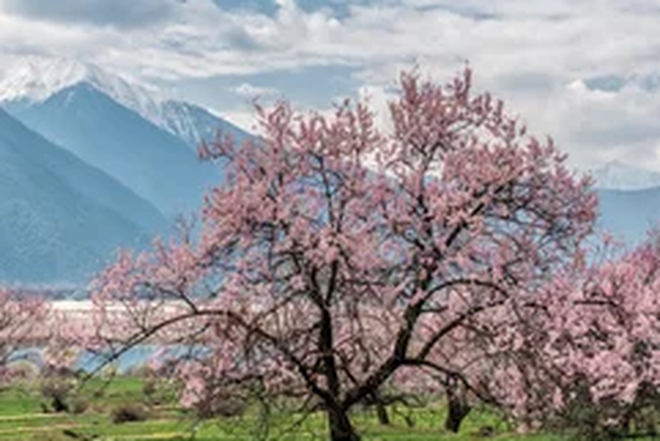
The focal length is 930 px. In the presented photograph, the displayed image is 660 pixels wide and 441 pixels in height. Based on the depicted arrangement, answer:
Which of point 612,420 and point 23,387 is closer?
point 612,420

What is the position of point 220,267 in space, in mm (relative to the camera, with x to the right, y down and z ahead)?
(-2306, 969, 19542)

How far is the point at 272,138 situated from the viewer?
64.5 feet

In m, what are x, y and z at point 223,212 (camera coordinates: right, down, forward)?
(-2.15, -0.17, 18.64)

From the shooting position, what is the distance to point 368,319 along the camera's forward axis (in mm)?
20864

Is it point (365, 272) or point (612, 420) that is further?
point (612, 420)

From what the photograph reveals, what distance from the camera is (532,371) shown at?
20433 mm

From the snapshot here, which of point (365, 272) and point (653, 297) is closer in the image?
point (365, 272)

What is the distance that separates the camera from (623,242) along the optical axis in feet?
69.0

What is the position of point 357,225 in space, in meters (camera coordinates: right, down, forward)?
(0.56, 0.10, 19.10)

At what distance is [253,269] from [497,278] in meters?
5.02

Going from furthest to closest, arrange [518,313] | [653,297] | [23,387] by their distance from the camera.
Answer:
1. [23,387]
2. [653,297]
3. [518,313]

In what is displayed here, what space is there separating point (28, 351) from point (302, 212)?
43.5 meters

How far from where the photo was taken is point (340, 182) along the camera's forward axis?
19.5 m

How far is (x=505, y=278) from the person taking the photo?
63.0ft

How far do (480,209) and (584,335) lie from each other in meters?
7.83

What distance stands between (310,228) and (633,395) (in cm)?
1100

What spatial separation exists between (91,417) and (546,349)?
5416 centimetres

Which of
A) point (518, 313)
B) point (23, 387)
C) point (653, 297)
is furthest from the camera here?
point (23, 387)

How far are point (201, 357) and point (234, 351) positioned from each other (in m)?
0.75

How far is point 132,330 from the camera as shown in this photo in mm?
19472

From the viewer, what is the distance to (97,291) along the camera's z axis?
19767mm

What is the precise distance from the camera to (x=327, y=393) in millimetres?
19875
